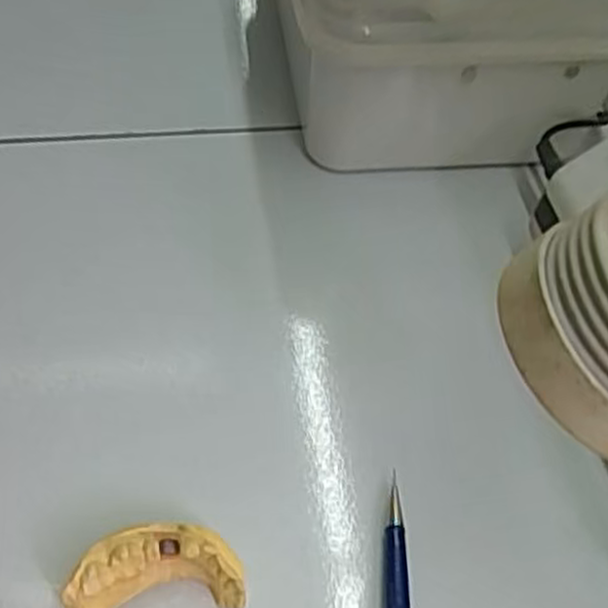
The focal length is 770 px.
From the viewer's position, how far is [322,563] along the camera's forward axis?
0.863 ft

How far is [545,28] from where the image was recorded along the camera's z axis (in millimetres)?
338

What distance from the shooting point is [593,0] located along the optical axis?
33.6 cm

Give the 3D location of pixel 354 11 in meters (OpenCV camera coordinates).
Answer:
(0.019, -0.117, 0.326)

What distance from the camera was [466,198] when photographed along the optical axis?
40.4 centimetres

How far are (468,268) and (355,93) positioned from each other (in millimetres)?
125

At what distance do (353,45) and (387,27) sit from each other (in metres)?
0.015

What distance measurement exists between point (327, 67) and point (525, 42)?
8.2 cm

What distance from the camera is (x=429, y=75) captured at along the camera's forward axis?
34.6cm

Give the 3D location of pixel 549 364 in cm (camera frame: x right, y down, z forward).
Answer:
(5.4, 1.4, 17.6)

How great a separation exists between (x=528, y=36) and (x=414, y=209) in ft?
0.339

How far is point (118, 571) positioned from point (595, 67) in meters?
0.287

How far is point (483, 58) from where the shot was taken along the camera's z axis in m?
0.342

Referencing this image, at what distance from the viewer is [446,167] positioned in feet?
1.286

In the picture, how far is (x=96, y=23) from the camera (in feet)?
2.921

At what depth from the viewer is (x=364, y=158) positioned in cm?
38.6

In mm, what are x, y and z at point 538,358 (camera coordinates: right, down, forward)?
(52, 13, 177)

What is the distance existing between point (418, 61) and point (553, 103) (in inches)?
2.73
